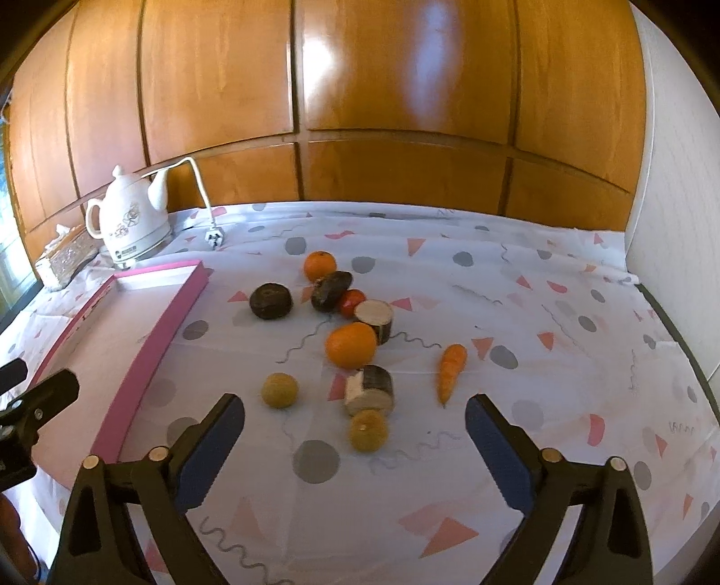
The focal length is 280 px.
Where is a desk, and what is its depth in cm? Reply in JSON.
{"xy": [562, 324], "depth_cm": 26.0}
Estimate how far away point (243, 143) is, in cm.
42.7
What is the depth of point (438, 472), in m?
0.151
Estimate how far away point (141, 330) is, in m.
0.246
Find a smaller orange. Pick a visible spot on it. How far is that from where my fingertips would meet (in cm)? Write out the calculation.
Where the fingertips would meet: pixel (356, 389), depth ≈ 12.9 cm
Smaller orange: pixel (320, 265), depth ≈ 30.5 cm
Ahead = object depth − fingertip depth = 30.5 − 12.9 = 17.6 cm
Right of the fingertips ≈ -3.8 cm
Down from the fingertips ≈ -9.0 cm
Total distance = √(ahead² + right² + down²) = √(17.6² + (-3.8)² + (-9.0)²) = 20.1 cm
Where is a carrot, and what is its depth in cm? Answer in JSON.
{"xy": [451, 365], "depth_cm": 20.7}
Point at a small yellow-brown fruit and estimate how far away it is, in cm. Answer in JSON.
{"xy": [369, 429], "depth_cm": 15.7}
